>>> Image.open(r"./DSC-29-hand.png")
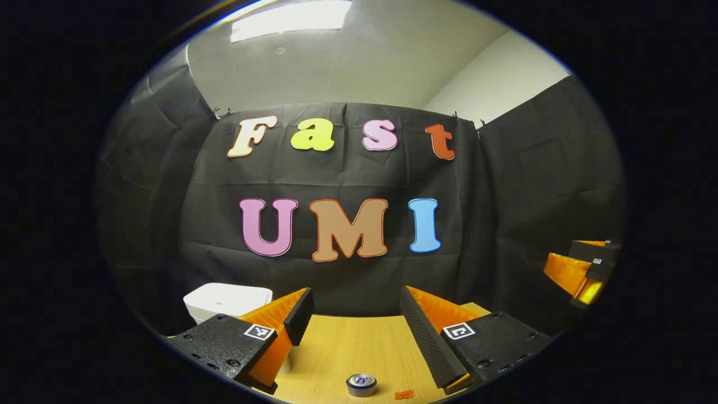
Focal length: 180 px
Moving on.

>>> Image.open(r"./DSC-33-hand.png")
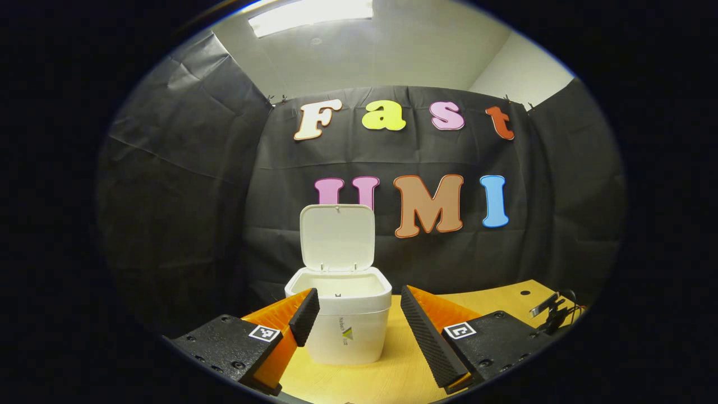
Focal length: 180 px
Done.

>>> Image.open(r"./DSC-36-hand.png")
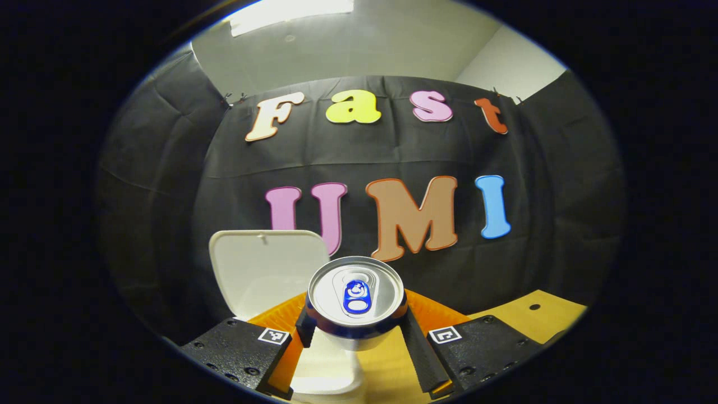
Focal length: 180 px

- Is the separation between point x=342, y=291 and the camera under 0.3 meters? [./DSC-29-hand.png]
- no
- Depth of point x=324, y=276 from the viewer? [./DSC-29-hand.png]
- 0.716 meters
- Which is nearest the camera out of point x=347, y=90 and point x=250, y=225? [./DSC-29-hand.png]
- point x=250, y=225
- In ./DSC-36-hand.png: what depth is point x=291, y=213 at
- 0.593 meters
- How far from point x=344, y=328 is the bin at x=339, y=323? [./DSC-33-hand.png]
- 0.024 meters
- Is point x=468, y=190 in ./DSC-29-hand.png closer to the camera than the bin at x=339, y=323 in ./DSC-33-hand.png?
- no
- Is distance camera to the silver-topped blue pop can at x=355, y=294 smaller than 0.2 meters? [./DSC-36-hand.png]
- yes
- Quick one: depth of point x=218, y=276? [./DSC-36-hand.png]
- 0.187 meters
